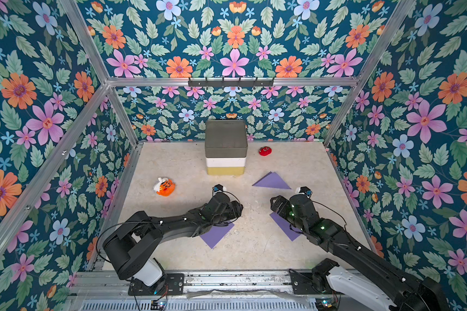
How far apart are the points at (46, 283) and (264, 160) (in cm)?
103.2
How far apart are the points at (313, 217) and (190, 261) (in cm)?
50.8
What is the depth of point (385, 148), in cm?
82.9
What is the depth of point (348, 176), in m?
1.064
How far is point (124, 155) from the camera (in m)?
1.178
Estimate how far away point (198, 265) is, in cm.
80.2
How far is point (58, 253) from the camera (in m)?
0.701
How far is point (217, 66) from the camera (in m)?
0.904
